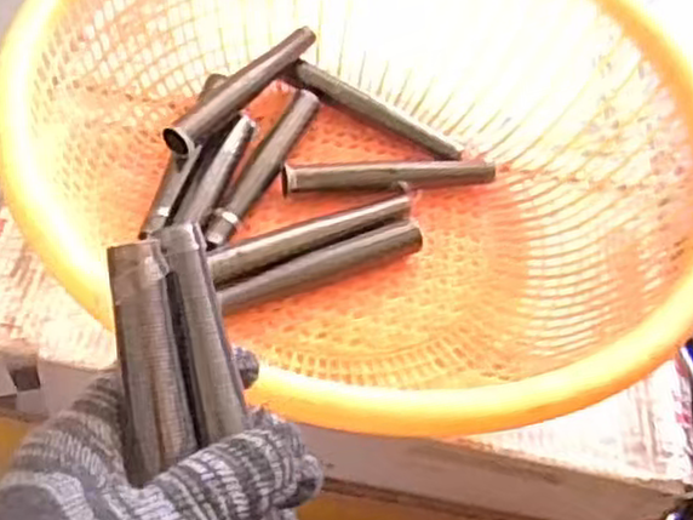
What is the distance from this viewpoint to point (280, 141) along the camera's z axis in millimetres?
592

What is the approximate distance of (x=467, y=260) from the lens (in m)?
0.589

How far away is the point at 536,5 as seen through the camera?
61.3 centimetres

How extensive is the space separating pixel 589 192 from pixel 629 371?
0.219m

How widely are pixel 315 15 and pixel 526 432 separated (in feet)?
1.103

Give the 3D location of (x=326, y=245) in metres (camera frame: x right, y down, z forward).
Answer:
(-0.016, -0.010, 0.556)

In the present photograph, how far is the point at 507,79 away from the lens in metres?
0.635

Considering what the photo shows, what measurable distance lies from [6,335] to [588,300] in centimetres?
35.4

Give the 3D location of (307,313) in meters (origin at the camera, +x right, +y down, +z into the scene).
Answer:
(-0.027, 0.033, 0.541)

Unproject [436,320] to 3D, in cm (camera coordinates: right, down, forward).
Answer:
(5.3, 3.7, 55.4)

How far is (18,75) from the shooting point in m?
0.453

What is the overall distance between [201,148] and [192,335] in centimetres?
31.8

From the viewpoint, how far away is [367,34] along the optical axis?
65.4 cm

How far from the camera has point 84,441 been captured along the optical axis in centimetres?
24.3

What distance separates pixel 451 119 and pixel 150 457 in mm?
456

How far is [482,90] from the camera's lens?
64.4 centimetres

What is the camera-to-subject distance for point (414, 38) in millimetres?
650
